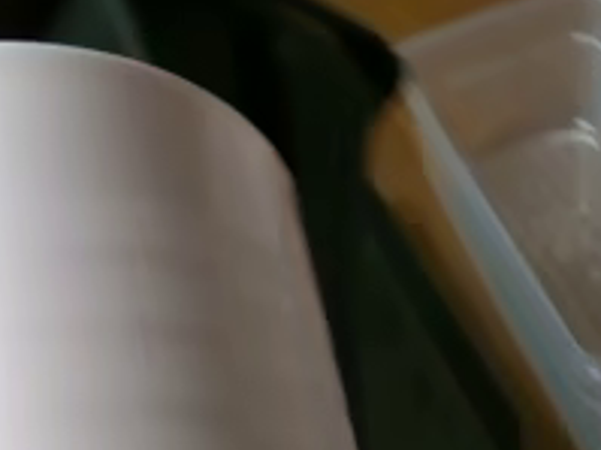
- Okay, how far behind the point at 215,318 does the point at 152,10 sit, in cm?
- 5.1 centimetres
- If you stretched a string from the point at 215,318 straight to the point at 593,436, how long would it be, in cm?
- 43.1 centimetres
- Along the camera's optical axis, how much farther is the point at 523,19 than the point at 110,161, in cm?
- 59.5 centimetres
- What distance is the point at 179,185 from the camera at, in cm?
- 8.1 centimetres
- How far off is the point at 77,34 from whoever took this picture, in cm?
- 12.9 centimetres
